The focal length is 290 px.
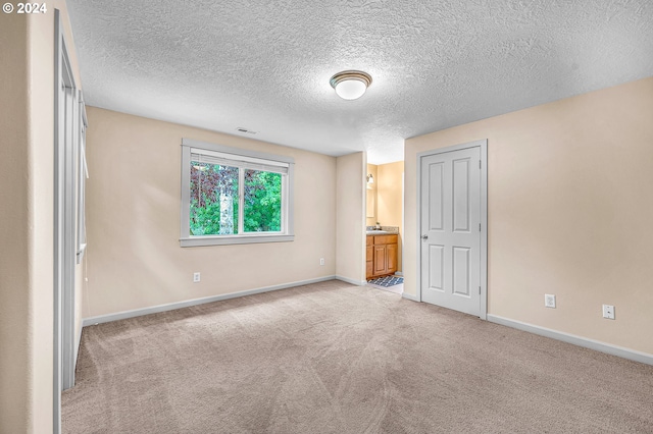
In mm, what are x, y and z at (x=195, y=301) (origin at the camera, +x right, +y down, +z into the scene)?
(-1725, 1108, 3879)

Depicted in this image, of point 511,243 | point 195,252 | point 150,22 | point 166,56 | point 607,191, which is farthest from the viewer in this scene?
point 195,252

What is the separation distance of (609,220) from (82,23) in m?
4.29

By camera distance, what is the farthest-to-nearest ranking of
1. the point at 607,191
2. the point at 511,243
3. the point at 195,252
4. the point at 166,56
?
the point at 195,252 → the point at 511,243 → the point at 607,191 → the point at 166,56

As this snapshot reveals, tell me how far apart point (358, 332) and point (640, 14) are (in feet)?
10.2

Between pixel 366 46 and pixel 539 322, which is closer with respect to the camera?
pixel 366 46

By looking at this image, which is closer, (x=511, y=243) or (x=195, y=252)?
(x=511, y=243)

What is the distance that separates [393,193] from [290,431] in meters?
5.18

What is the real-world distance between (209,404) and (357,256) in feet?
11.7

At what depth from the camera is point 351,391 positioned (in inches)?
79.2

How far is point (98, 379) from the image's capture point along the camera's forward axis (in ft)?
7.02

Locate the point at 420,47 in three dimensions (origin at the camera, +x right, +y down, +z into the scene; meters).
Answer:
(0.65, -1.18, 2.04)

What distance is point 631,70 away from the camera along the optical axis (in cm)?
234

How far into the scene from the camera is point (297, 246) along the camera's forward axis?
5.00 m

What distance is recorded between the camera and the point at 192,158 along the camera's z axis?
392 cm

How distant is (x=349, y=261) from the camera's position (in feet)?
17.4

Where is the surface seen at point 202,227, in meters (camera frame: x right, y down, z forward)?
(-1.70, 0.15, 4.05)

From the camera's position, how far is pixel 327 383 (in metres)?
2.11

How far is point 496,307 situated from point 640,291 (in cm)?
119

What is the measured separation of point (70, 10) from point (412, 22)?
2.03 metres

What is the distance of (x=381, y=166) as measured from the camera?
6527 millimetres

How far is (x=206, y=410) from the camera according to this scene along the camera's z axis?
182cm
